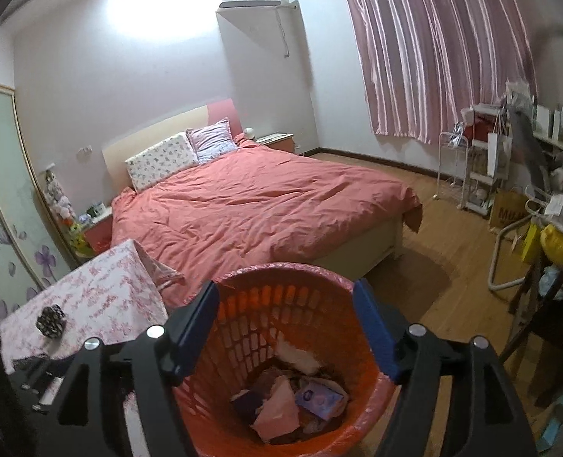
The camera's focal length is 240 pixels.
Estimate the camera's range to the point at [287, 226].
It's 85.4 cm away.
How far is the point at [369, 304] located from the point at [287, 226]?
About 76.3 cm.
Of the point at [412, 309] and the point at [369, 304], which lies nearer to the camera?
The point at [369, 304] is the nearer one.
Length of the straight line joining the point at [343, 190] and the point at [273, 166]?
Best guess: 69.1 cm.
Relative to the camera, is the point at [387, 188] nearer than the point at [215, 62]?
Yes.
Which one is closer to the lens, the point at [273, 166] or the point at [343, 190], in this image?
It looks like the point at [343, 190] is nearer.
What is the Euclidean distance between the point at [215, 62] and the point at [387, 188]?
I'd say 231.1 cm.
